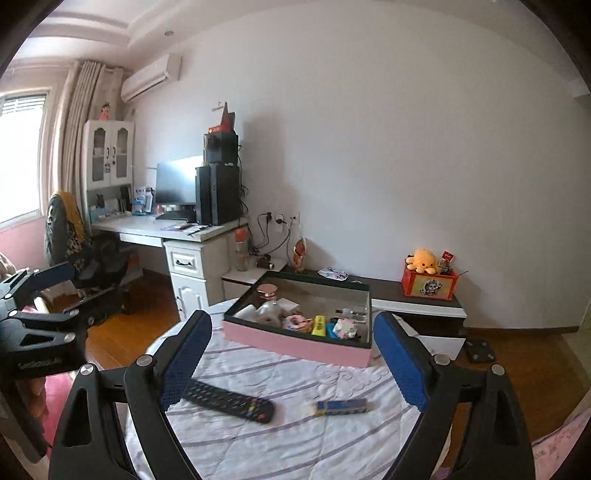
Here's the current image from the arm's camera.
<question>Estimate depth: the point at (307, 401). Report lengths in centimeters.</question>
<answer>28.8 cm</answer>
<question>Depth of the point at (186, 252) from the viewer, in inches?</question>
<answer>45.6 in</answer>
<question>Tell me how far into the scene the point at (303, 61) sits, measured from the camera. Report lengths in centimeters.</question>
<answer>115.1 cm</answer>
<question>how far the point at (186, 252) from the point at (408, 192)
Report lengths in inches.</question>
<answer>52.7 in</answer>
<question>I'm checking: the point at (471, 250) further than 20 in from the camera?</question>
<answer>Yes</answer>
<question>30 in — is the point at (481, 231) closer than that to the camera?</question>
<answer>No</answer>
